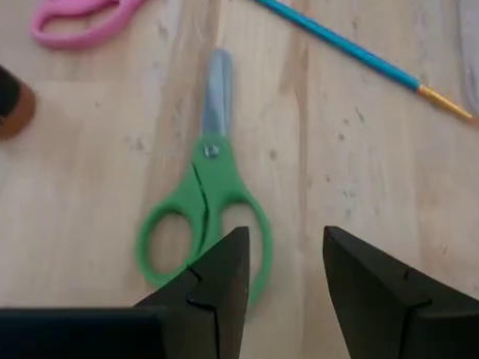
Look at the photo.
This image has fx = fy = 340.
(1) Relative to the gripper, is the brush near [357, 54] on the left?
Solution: no
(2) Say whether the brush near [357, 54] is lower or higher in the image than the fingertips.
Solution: higher
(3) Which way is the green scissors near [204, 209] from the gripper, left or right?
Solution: left
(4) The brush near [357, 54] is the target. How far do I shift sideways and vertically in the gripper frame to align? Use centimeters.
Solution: 4.0 cm to the right; 5.7 cm up
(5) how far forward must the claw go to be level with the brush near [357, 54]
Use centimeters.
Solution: about 7.9 cm
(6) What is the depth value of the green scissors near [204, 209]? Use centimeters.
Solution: about 14.5 cm
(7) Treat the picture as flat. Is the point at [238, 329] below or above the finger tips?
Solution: below
